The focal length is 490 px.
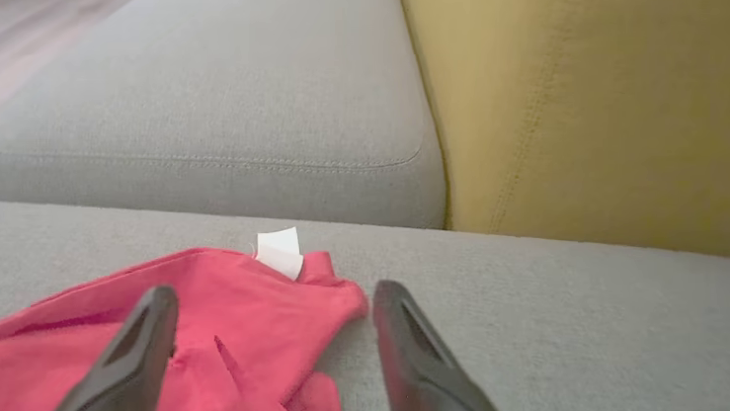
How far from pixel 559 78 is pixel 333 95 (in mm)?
250

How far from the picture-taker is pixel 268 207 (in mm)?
492

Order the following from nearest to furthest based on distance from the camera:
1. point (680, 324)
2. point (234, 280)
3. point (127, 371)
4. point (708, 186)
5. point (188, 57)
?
1. point (127, 371)
2. point (234, 280)
3. point (680, 324)
4. point (708, 186)
5. point (188, 57)

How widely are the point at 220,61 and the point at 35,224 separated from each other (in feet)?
1.17

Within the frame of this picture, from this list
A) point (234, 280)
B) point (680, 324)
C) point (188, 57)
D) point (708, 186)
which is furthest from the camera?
point (188, 57)

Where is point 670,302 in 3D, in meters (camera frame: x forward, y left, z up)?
(0.323, -0.181, -0.060)

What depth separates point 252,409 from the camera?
180 mm

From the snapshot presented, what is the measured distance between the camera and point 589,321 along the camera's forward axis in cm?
29.4

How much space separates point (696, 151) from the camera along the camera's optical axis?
1.376 ft

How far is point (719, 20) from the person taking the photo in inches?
14.48

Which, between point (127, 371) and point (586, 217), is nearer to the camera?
point (127, 371)

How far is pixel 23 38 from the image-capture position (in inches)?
70.77

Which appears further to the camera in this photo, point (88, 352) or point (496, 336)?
point (496, 336)

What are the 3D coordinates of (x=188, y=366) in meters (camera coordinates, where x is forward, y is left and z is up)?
(0.187, 0.072, -0.066)

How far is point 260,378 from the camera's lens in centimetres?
19.5

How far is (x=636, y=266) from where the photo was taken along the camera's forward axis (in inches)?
14.13

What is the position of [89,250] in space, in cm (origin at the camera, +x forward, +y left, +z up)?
(30.0, 18.5, -2.9)

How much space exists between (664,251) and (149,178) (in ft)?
1.47

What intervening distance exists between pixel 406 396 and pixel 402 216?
0.43 metres

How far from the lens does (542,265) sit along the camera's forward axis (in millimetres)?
343

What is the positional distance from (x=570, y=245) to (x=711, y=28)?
6.46 inches

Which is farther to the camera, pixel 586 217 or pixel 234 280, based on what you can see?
pixel 586 217

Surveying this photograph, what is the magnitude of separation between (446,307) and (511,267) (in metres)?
0.07
